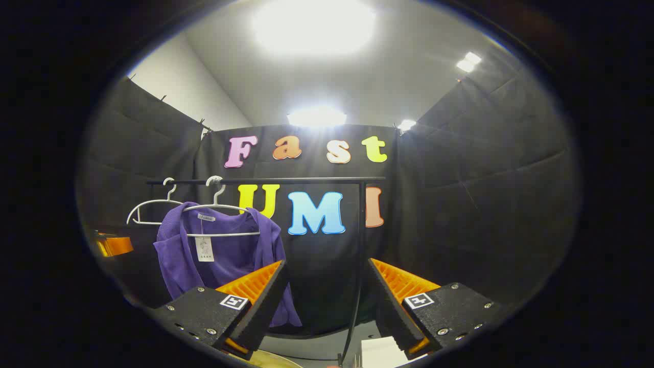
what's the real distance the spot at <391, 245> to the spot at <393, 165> roughly 0.637 m
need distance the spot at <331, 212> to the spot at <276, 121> Approximately 2.899 m.
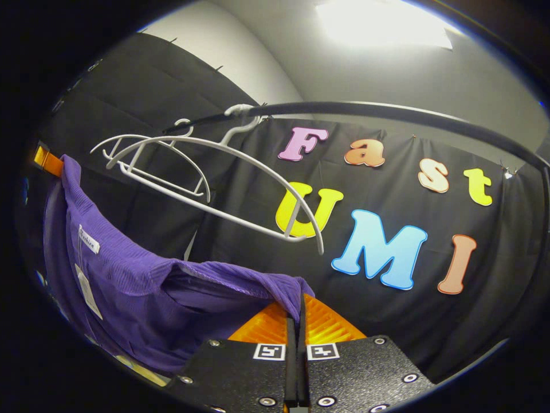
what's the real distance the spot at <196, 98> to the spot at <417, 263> roughly 1.764 m
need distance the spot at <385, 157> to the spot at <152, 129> Approximately 1.463 m.
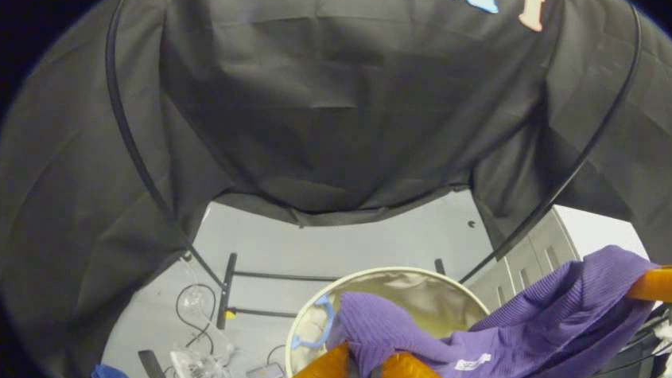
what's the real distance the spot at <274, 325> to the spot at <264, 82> roughly 0.786 m
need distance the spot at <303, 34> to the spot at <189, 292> Approximately 0.955 m.
